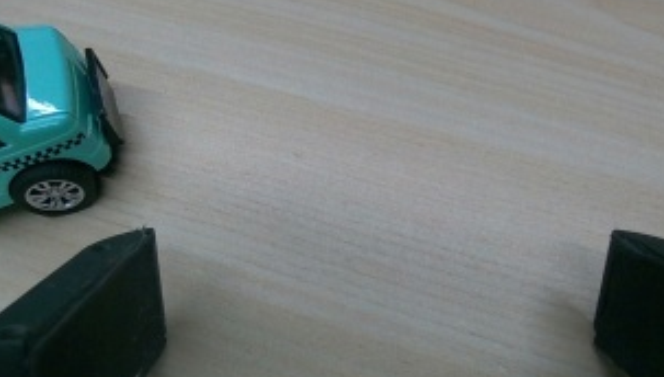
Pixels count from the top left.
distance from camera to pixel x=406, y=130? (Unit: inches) 5.0
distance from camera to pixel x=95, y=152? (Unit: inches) 4.2
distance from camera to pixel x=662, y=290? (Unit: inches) 2.8
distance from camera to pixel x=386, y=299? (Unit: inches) 4.0
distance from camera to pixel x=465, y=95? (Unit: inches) 5.2
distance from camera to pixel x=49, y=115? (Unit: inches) 3.9
